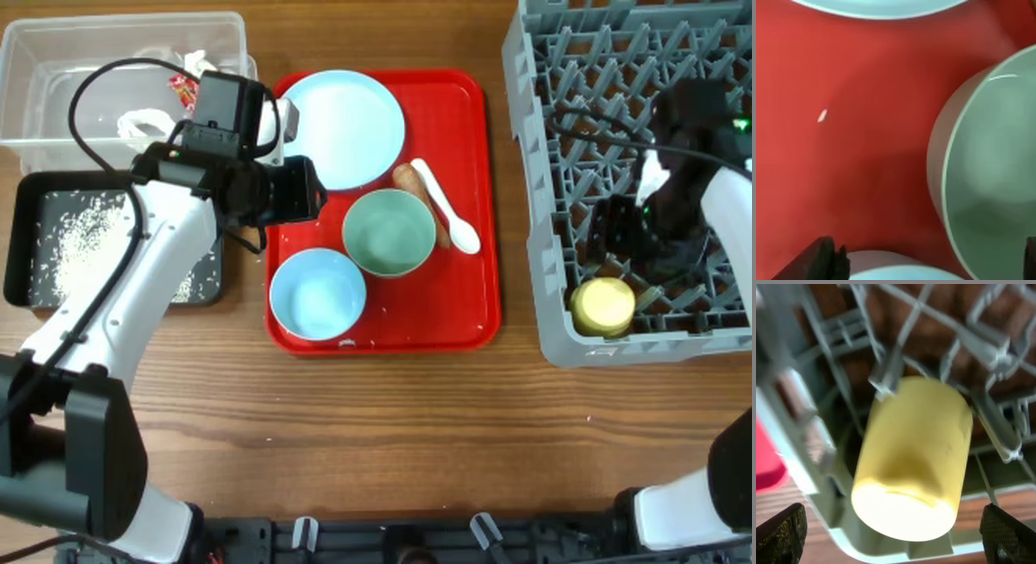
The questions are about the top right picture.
Measured from the camera, the red tray at pixel (836, 126) is 21 cm away.
In this image, the depth of the point at (861, 90) is roughly 21 cm.
Along the camera's viewing axis, the point at (762, 179) is 20 cm out.
Along the camera's viewing axis, the point at (1014, 203) is 25 cm out.
The distance from the point at (1014, 203) to the red tray at pixel (836, 126) is 11 cm.
